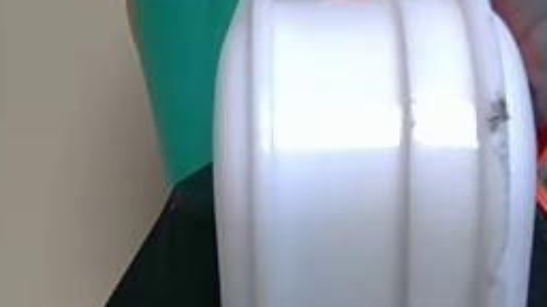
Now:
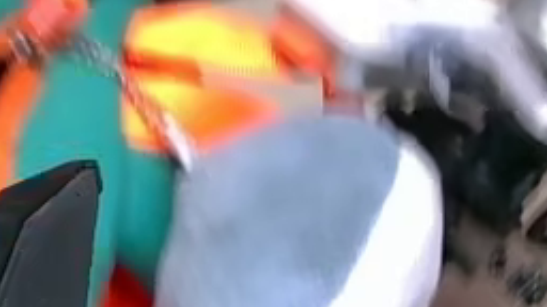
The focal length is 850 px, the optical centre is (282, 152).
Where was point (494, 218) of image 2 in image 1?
out of view
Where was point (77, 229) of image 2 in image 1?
on the gripper
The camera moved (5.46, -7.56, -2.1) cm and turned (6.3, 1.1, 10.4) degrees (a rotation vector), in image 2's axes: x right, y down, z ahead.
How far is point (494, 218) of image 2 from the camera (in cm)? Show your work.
Same point in image 1: out of view, so can't triangulate
Depth ≈ 26.6 cm
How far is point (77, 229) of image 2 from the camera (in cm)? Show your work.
Same point in image 1: it moves with the camera, so can't triangulate
Depth ≈ 11.0 cm
